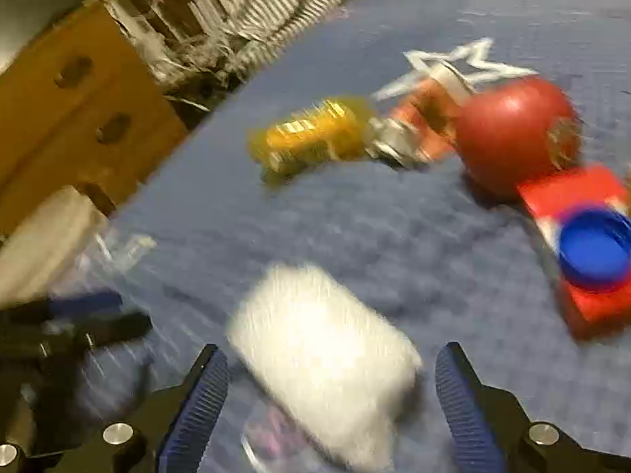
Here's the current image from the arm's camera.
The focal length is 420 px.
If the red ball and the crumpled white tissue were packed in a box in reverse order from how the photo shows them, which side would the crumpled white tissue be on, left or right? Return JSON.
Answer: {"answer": "right"}
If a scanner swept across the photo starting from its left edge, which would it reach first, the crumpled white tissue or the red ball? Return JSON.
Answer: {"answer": "the crumpled white tissue"}
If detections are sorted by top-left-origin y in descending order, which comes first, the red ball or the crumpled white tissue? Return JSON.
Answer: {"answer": "the crumpled white tissue"}
